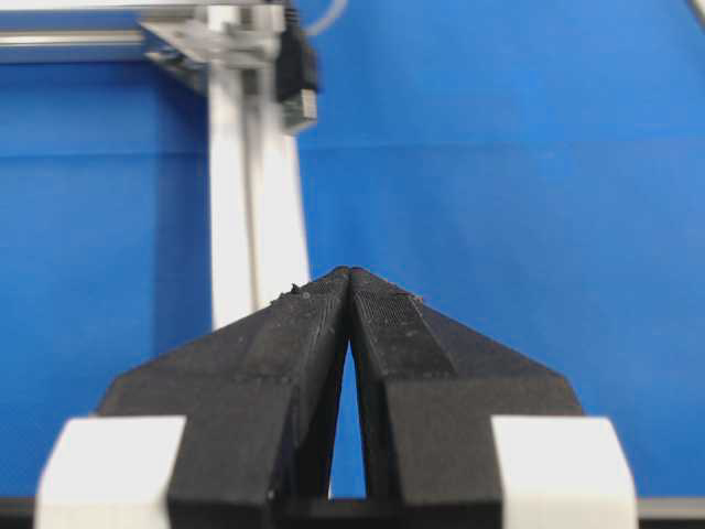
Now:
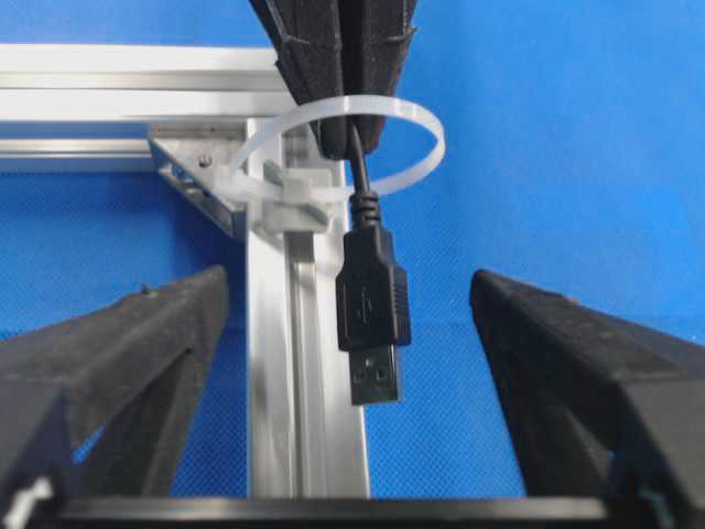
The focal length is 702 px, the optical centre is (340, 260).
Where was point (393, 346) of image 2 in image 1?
[303, 90]
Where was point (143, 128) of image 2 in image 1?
[135, 15]
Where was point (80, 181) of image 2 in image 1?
[87, 68]
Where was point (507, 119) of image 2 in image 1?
[411, 28]
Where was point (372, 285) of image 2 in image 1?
[292, 57]
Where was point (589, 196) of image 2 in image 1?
[474, 74]
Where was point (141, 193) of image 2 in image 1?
[133, 74]
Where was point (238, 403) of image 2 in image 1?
[208, 197]
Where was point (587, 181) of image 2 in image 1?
[473, 65]
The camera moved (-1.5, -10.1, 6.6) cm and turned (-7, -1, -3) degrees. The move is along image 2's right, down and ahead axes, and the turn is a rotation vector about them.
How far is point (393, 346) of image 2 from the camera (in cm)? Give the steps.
Match in image 1: (303, 90)
Lens distortion: small
With the camera's turn undone = (303, 90) rotated by (7, 1, 3) degrees = (326, -5)
Parallax in y = -5 − 346 = -351 px
Pixels from centre = -5 − 260 = -265 px
Depth = (focal length × move down − pixels from centre × move ahead) / parallax = (702 × (-10.1) − (-265) × 6.6) / (-351) = (-7090.2 − (-1749)) / (-351) = -5341.2 / (-351) = 15.2 cm
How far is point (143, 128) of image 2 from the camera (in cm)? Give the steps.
Match in image 1: (135, 15)
Lens distortion: small
With the camera's turn undone = (135, 15) rotated by (7, 1, 3) degrees = (154, -95)
Parallax in y = -95 − 128 = -223 px
Pixels from centre = -95 − 260 = -355 px
Depth = (focal length × move down − pixels from centre × move ahead) / parallax = (702 × (-10.1) − (-355) × 6.6) / (-223) = (-7090.2 − (-2343)) / (-223) = -4747.2 / (-223) = 21.3 cm
